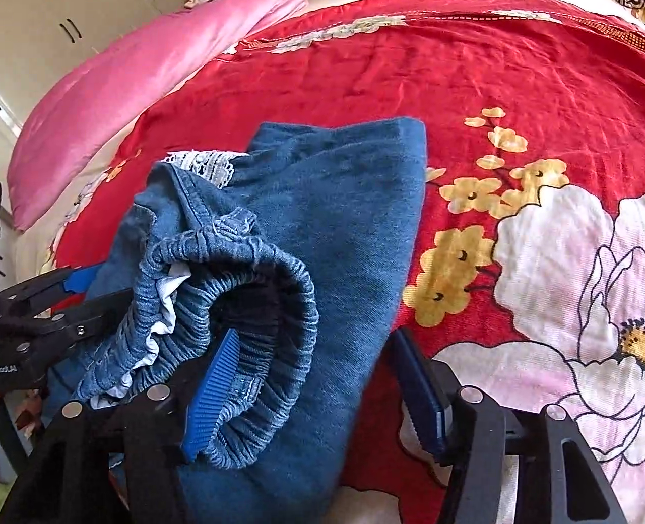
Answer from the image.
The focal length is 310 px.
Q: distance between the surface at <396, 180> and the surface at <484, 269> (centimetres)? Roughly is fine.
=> About 5 centimeters.
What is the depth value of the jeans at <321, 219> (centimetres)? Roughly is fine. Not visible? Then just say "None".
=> About 13 centimeters.
